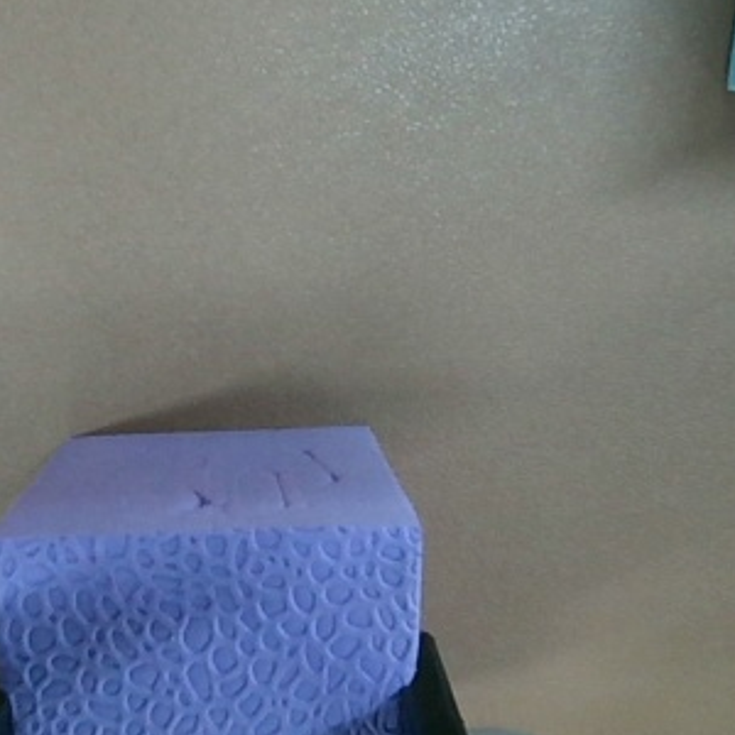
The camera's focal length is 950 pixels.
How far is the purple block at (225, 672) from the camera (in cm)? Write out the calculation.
Actual size ≈ 5.8 cm
Edges: (1, 672), (412, 672)
Apparent size = 412 - 1 = 411 px
Depth = focal length × actual size / apparent size = 950 × 5.8 / 411 = 13.4 cm
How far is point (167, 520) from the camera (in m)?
0.14
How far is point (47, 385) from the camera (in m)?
0.19
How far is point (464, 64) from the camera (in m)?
0.18
